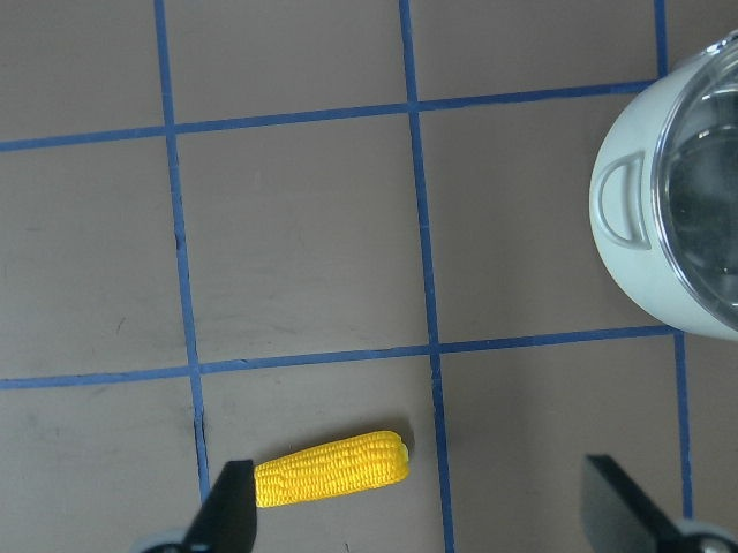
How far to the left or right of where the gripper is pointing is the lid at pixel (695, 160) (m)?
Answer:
right: 0.275m
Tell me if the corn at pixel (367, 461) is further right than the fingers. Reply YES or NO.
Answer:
NO
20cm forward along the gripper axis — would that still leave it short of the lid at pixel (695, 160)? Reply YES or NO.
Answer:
YES
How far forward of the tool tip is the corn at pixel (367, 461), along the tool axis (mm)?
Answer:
about 314mm
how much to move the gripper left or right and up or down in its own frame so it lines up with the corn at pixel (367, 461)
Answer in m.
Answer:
left: 0.017m, down: 0.144m
